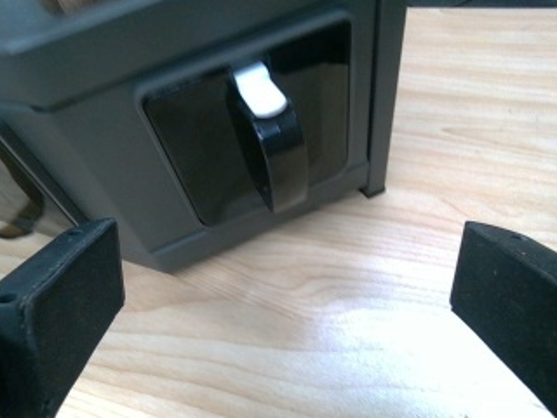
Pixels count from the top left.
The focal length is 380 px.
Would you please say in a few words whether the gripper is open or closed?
It is open.

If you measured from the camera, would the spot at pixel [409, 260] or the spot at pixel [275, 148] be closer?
the spot at pixel [275, 148]

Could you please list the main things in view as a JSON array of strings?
["gripper fingers", "box-like object with a curved handle", "wood-grain surface"]

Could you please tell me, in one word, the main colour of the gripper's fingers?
Black

